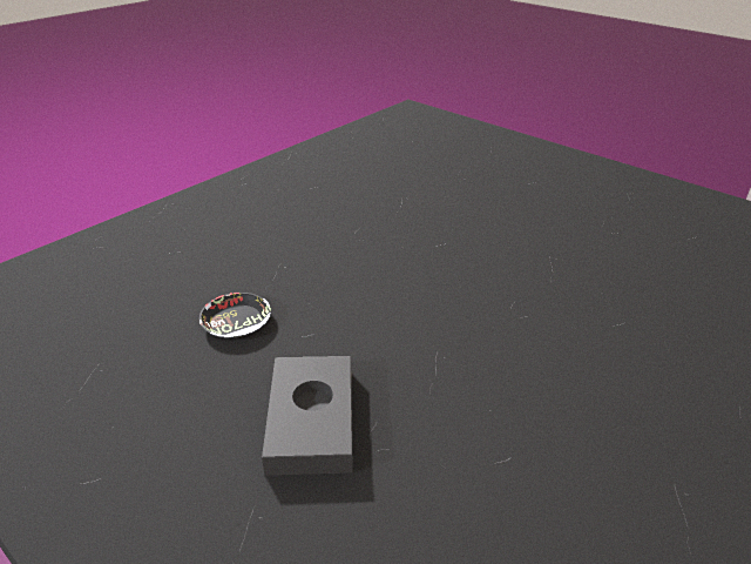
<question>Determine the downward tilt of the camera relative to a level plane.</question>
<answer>36°.</answer>
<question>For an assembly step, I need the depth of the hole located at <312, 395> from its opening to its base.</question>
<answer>1.0 centimeters.</answer>
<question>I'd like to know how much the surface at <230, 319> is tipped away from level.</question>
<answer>0°.</answer>
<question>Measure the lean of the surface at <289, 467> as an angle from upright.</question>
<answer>0°.</answer>
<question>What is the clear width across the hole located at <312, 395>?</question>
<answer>2.7 centimeters.</answer>
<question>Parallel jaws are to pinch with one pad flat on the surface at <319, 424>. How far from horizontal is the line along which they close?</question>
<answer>90°.</answer>
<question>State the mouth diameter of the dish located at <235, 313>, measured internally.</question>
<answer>5.3 centimeters.</answer>
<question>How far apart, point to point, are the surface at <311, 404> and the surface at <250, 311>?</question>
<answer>12.2 centimeters.</answer>
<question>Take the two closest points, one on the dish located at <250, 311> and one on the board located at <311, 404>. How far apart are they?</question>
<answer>4.4 centimeters.</answer>
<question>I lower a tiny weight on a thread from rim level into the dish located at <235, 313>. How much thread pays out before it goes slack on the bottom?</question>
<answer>0.7 centimeters.</answer>
